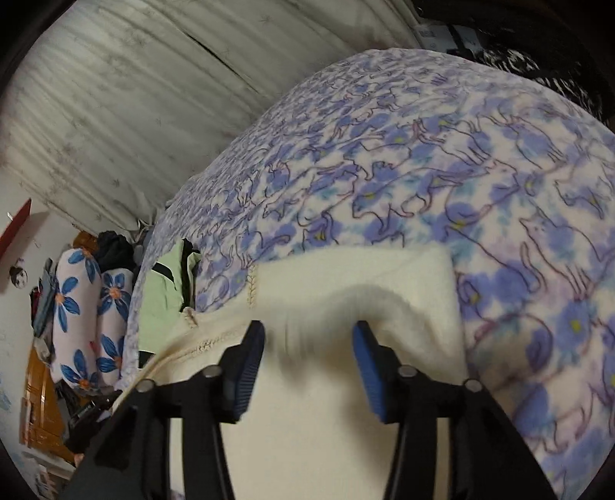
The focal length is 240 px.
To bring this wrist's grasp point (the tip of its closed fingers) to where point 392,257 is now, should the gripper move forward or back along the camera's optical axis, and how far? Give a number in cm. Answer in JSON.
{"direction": "forward", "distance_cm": 9.3}

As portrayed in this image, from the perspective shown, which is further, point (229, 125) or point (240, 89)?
point (229, 125)

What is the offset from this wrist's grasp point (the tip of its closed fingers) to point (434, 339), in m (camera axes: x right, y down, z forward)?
(0.099, 0.022, 0.032)

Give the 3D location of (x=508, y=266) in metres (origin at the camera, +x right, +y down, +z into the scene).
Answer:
(0.177, 0.001, 0.153)

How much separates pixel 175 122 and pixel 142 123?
8.24 inches

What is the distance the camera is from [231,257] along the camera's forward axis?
1.446ft

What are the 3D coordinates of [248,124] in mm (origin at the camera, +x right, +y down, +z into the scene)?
(-308, -732, 1046)

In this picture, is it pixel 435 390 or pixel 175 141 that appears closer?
pixel 435 390

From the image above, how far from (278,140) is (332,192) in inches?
13.63

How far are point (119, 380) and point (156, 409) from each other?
93.5 cm

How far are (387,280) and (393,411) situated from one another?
16.1cm

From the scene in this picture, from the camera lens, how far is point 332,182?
0.357 meters

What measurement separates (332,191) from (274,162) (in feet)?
0.827

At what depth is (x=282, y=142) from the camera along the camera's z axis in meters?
0.556

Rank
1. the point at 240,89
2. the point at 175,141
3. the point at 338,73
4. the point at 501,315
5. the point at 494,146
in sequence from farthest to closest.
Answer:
1. the point at 175,141
2. the point at 240,89
3. the point at 338,73
4. the point at 494,146
5. the point at 501,315

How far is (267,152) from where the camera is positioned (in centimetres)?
57.9

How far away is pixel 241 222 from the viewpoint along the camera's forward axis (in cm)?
48.3

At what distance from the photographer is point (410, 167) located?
27.9 cm

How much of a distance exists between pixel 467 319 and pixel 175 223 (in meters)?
1.016

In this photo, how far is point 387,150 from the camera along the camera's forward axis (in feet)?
1.046

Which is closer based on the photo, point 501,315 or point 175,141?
point 501,315

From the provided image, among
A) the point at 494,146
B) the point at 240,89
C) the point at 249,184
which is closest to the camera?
the point at 494,146

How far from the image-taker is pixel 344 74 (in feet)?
1.937

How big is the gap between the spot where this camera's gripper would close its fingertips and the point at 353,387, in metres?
0.096

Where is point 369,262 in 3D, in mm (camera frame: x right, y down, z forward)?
(63, -2, 236)

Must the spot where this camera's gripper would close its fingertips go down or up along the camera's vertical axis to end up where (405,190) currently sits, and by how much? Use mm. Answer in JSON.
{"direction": "up", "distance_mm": 130}

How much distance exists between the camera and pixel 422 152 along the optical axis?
276 mm
